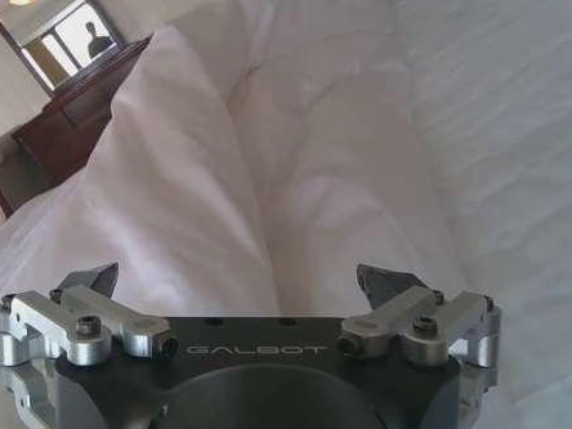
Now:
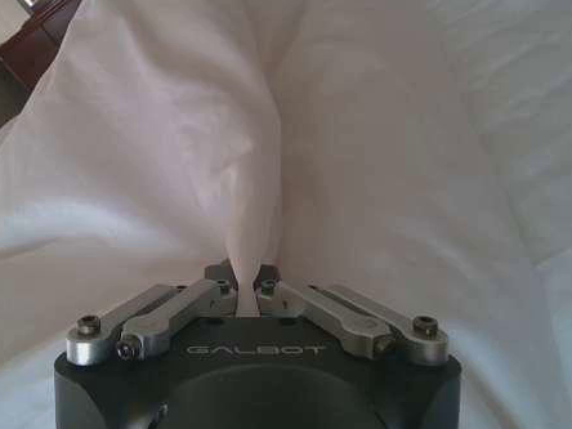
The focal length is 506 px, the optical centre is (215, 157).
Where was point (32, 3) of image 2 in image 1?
[54, 87]
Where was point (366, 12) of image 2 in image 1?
[362, 144]
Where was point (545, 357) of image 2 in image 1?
out of view
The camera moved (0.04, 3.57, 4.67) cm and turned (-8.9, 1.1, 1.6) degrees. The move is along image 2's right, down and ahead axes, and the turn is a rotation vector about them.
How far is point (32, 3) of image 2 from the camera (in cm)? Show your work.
In image 1: (54, 87)
Lens distortion: small
Without the rotation = (54, 87) rotated by (8.9, -1.1, -1.6) degrees = (34, 9)
Disparity in y = 9 - 3 = 6 px, too small to triangulate
Estimated depth: about 354.6 cm
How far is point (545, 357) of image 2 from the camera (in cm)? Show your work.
In image 1: out of view, so can't triangulate
Estimated depth: about 23.3 cm
